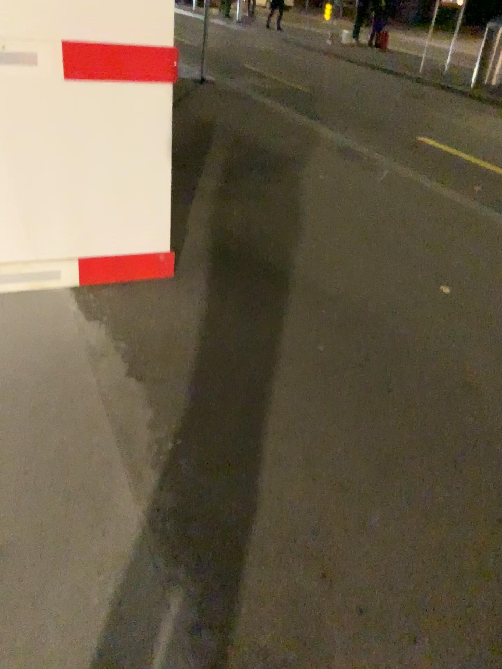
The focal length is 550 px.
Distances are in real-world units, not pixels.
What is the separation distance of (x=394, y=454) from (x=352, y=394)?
34 centimetres

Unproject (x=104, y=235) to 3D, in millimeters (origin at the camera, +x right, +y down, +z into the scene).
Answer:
(-732, -463, 2777)

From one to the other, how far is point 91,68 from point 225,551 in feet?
6.56

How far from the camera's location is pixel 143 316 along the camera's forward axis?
255cm

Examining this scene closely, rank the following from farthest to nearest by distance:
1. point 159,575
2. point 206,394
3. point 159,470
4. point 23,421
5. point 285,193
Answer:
point 285,193 > point 206,394 > point 23,421 > point 159,470 > point 159,575

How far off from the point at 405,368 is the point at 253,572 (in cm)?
127

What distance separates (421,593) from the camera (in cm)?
154

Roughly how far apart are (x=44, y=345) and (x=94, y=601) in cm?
116

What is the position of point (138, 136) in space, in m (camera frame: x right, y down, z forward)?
(-0.53, -0.90, 2.61)

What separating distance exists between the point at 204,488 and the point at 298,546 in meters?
0.34

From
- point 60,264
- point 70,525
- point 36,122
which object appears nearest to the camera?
point 70,525

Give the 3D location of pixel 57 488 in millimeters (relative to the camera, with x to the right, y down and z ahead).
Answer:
(-586, 492, 1680)

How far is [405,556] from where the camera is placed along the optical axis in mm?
1627

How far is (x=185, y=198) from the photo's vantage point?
4.23 metres

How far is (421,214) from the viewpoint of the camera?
4.49m

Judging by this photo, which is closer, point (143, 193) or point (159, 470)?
point (159, 470)

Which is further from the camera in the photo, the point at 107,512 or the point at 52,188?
the point at 52,188

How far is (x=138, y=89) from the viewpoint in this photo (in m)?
2.48

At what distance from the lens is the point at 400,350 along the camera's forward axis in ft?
8.54

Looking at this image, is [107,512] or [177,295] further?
[177,295]

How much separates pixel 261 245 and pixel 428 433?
5.77 feet

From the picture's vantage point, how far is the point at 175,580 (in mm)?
1470

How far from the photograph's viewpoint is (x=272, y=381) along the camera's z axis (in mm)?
2277
